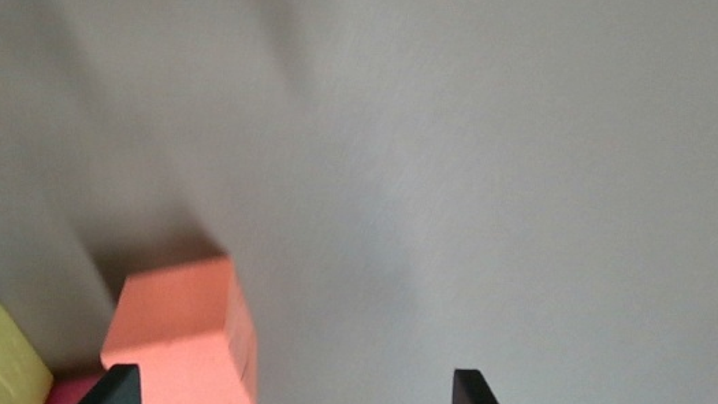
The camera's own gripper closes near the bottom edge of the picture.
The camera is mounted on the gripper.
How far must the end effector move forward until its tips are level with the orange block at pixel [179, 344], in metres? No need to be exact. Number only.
0.07
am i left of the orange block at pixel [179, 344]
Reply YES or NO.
NO
